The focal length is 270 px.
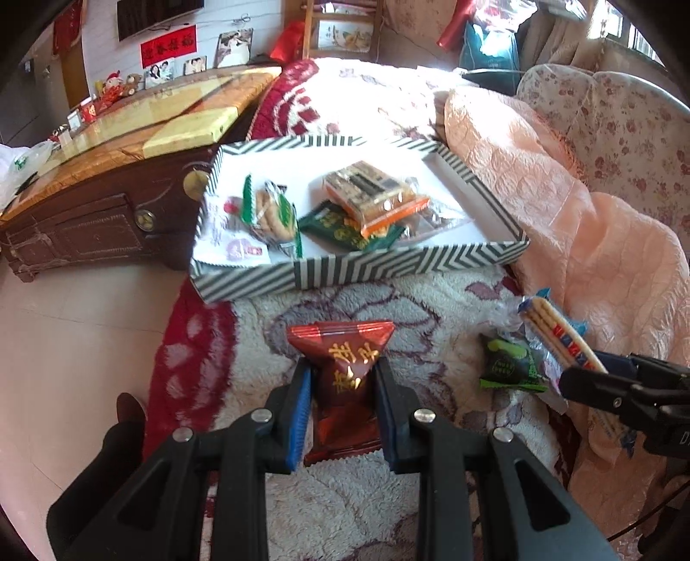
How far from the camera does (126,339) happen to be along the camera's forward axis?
0.567m

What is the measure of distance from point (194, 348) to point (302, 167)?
24.7cm

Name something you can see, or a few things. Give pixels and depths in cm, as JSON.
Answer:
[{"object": "dark red packet", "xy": [345, 370], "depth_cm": 10.8}, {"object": "fleecy floral blanket", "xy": [345, 496], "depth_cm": 13.3}]

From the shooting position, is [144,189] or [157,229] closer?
[144,189]

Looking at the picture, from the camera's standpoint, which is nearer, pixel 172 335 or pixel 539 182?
pixel 172 335

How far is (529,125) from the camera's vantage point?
0.963 feet

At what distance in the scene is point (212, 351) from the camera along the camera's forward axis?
0.587ft

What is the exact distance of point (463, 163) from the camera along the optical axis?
306mm

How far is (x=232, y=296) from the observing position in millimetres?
193

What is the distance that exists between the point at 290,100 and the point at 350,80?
0.117 meters

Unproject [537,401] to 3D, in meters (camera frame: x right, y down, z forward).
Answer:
(0.185, 0.099, 0.184)

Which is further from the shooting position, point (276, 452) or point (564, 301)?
point (564, 301)

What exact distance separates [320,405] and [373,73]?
561 mm

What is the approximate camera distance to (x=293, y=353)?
182 mm

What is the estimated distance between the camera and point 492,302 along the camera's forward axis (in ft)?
0.782

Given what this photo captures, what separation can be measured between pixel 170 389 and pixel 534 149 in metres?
0.554

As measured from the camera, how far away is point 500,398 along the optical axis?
17.6cm

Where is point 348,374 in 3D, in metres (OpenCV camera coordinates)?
(0.003, 0.033, 0.108)
